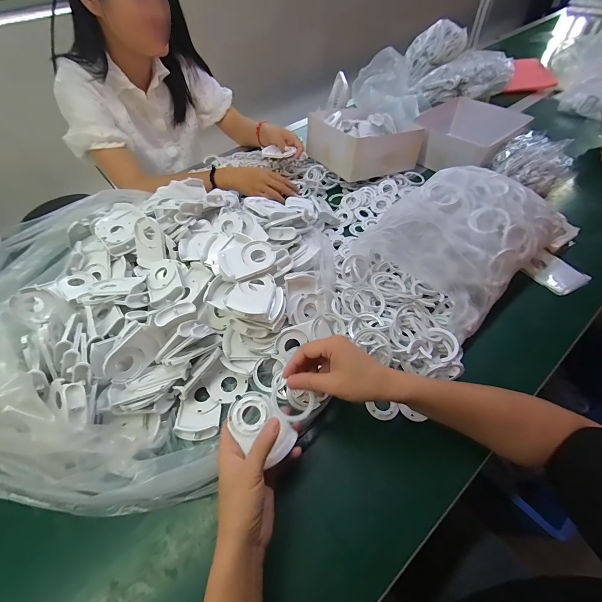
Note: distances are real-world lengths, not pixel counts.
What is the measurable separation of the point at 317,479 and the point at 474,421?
7.83 inches

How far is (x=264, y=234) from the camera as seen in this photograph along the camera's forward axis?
19.80 inches

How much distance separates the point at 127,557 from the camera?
1.062 feet

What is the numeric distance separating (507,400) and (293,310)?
28.1cm

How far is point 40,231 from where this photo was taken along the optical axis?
58.3cm

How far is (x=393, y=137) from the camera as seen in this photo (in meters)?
0.664

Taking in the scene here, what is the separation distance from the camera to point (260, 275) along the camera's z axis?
1.469ft

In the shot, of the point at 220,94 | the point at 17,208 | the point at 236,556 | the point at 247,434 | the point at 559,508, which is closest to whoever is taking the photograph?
the point at 236,556

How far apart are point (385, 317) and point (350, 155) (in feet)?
1.293

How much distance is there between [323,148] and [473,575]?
825mm

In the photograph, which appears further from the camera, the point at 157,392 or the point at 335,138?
the point at 335,138

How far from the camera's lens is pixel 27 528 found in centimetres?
34.3

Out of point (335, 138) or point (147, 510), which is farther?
point (335, 138)

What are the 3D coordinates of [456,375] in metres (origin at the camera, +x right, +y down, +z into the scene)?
(0.209, 0.100, 0.396)

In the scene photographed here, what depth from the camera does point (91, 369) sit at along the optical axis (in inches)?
15.43

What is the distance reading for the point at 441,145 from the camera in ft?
2.370

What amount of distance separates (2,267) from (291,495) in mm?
649

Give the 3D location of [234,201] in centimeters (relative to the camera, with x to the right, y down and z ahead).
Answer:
(-13.6, -20.3, 60.3)

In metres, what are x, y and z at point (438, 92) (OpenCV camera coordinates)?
(0.399, -0.603, 0.856)

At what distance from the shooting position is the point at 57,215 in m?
0.586

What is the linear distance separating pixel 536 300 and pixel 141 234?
672 millimetres

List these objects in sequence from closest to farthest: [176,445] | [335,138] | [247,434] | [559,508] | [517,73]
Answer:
[247,434], [176,445], [559,508], [335,138], [517,73]

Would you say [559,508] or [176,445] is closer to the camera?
[176,445]
